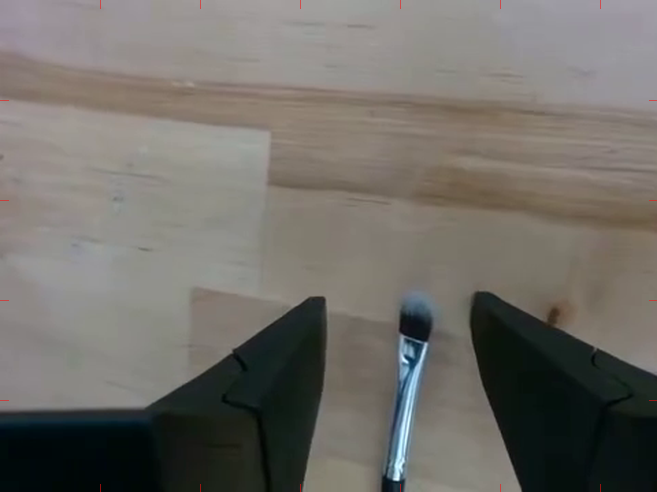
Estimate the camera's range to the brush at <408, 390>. 10.9 cm.
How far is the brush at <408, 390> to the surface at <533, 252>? 4.5 cm.
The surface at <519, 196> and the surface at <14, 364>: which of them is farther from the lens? The surface at <14, 364>.
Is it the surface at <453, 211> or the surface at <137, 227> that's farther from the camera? The surface at <137, 227>.
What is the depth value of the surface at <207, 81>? 10.4 cm.
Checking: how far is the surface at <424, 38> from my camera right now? 9.0 cm.
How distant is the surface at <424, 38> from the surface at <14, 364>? 15.1 cm.
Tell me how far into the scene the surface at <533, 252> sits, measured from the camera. 9.5 cm.
